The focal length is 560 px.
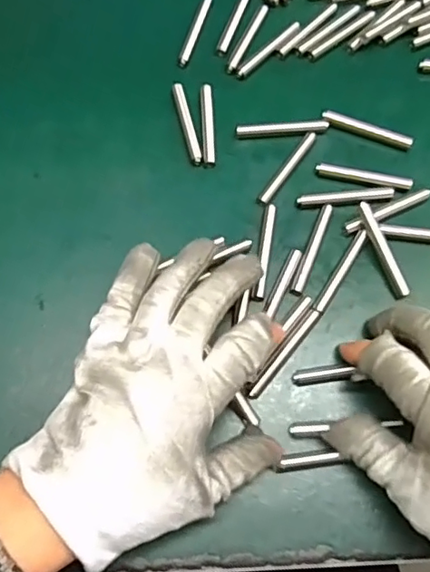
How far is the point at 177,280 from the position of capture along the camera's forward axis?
0.286m

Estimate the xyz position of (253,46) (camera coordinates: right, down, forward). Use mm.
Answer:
(26, -162, 373)

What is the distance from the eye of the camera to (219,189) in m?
0.341

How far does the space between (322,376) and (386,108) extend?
18.8 centimetres

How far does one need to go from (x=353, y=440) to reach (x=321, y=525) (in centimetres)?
4.7

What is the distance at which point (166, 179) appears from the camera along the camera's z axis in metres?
0.344

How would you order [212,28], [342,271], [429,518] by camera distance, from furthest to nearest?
1. [212,28]
2. [342,271]
3. [429,518]

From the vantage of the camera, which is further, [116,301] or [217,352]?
[116,301]

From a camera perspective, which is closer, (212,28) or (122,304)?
(122,304)

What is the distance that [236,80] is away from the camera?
36.7 cm

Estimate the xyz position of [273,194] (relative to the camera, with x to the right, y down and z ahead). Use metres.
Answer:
(0.035, -0.055, 0.335)

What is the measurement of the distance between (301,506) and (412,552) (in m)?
0.056

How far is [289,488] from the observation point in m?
0.287

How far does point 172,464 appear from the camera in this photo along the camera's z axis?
0.245 meters

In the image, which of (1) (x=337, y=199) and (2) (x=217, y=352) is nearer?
(2) (x=217, y=352)

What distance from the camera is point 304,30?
37.5 cm

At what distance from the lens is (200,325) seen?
0.271m

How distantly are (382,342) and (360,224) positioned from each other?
0.081 metres

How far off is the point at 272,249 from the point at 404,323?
0.282 ft

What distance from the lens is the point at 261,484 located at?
29.0 centimetres

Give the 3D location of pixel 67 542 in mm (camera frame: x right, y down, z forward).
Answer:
(-59, 103, 232)

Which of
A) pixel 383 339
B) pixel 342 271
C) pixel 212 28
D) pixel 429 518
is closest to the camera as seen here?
pixel 429 518

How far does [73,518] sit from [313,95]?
287mm
